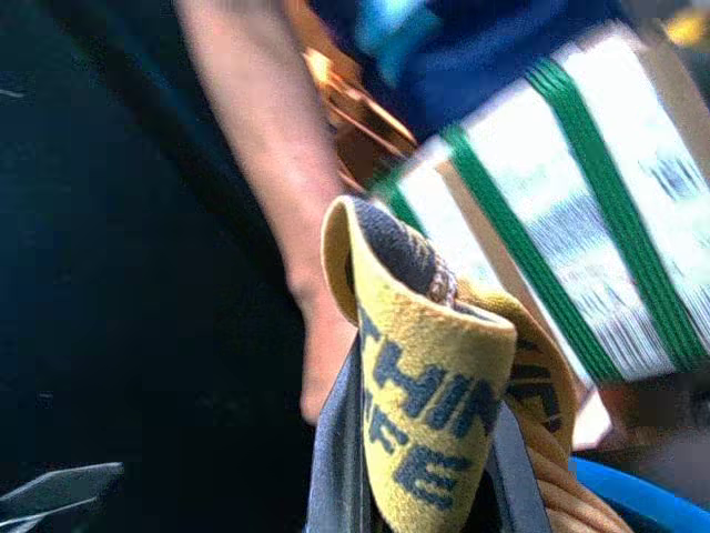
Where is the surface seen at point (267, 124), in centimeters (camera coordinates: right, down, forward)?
(-6.8, -10.5, 34.7)

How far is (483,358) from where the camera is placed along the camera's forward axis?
52mm

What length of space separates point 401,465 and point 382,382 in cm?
1.0

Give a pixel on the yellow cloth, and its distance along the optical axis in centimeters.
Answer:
(438, 411), 5.2 centimeters

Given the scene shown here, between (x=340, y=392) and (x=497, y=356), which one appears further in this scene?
(x=340, y=392)

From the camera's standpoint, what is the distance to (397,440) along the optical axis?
0.180 ft

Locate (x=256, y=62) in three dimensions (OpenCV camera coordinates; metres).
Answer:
(-0.077, -0.156, 0.351)

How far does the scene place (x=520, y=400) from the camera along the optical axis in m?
0.102

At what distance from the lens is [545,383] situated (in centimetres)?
10.0

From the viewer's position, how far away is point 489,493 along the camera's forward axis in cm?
6.2

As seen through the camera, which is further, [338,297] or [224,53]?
[224,53]

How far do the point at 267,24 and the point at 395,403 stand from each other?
1.224ft

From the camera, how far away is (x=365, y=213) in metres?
0.064

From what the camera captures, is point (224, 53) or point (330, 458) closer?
point (330, 458)

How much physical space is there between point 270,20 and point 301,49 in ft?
0.105

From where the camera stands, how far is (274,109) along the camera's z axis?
1.140 feet

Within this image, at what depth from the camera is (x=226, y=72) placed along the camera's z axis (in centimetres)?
35.6
